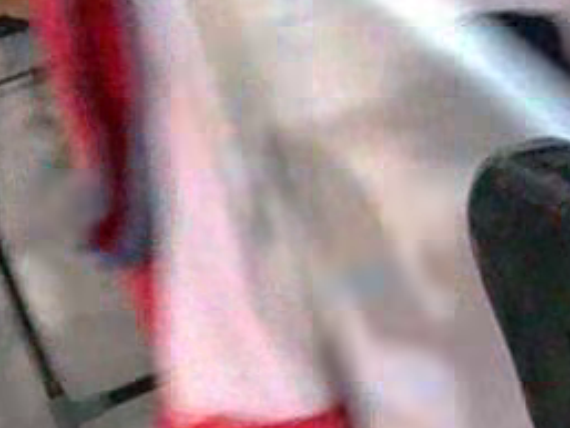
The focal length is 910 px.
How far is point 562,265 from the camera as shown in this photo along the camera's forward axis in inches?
3.33

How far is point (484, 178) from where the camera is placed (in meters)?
0.100

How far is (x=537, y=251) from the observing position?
8.9 cm

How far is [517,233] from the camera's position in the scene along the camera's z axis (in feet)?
0.303

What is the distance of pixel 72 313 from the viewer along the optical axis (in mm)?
1006
